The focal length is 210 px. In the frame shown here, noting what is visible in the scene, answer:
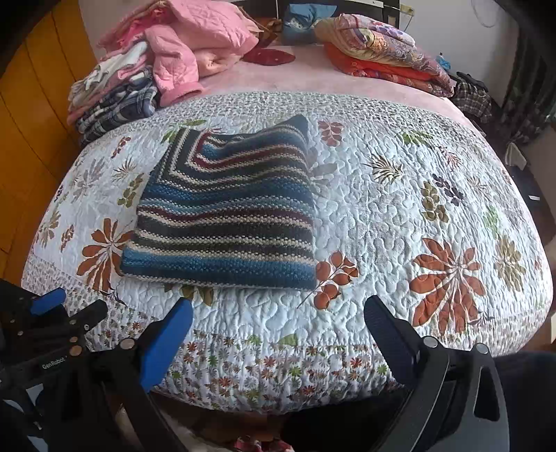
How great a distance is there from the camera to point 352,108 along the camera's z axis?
1.546 feet

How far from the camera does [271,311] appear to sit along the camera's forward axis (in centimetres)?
24.8

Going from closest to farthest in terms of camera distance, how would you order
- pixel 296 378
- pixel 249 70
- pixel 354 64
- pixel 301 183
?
pixel 296 378 → pixel 301 183 → pixel 354 64 → pixel 249 70

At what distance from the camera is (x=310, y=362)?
0.687 ft

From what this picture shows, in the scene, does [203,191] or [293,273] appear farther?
[203,191]

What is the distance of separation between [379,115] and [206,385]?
2.180 ft

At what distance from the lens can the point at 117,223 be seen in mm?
334

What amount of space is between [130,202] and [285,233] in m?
0.344

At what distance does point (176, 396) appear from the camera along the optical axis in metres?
0.198

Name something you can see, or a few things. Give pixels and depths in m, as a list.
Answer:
- pink sheet (278, 80): 0.604 m
- quilt (399, 216): 0.302 m

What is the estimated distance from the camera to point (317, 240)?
0.963ft

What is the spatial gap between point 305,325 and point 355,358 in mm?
73

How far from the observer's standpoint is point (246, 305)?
25.4 centimetres

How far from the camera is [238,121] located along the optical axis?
1.487ft

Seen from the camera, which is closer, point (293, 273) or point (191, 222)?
point (293, 273)

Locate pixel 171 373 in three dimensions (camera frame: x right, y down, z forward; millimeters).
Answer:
(-137, 175, 206)

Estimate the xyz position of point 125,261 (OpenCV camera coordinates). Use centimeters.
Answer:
(-18.7, 3.0, 21.1)

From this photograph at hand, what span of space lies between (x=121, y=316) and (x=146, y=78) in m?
0.779
